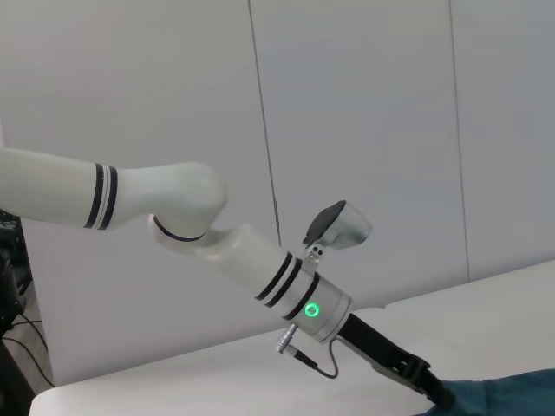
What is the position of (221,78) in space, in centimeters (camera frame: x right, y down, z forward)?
(-9.3, -19.9, 79.7)

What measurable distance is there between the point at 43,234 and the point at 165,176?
0.369m

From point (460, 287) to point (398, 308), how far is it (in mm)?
150

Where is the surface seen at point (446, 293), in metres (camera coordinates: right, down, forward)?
(0.304, 0.157, 0.985)

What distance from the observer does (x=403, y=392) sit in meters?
0.650

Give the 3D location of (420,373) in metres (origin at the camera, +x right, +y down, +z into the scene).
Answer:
(0.152, 0.182, 0.587)

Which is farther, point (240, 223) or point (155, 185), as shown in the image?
point (240, 223)

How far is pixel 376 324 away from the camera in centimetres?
88.1

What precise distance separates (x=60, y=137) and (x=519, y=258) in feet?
2.784

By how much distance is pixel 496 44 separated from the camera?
92.5 cm

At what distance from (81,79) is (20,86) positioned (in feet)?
0.258

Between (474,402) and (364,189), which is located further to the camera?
(364,189)

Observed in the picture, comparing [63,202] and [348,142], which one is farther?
[348,142]

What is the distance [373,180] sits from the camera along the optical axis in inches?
35.63

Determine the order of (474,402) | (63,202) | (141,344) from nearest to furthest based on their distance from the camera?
(63,202) → (474,402) → (141,344)

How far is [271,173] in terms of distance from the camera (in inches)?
33.38

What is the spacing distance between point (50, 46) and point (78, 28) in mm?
45

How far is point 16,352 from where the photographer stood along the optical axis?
5.462 ft

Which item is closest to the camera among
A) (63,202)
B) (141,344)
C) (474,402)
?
(63,202)

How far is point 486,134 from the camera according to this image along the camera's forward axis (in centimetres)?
95.4

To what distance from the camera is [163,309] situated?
0.842 meters

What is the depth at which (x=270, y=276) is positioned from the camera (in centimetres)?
53.5

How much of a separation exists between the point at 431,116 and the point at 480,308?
13.31 inches
